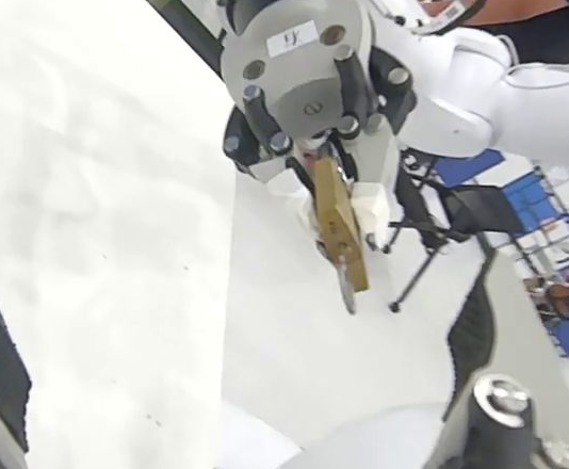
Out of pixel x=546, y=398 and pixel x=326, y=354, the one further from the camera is pixel x=326, y=354.
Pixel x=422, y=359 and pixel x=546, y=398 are one hundred seventeen inches apart.
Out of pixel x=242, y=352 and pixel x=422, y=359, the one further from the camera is pixel x=422, y=359.
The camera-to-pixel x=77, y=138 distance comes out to seventeen inches.
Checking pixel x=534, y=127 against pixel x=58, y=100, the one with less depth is pixel x=58, y=100.
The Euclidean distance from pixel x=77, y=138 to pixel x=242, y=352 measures forty-eight inches.
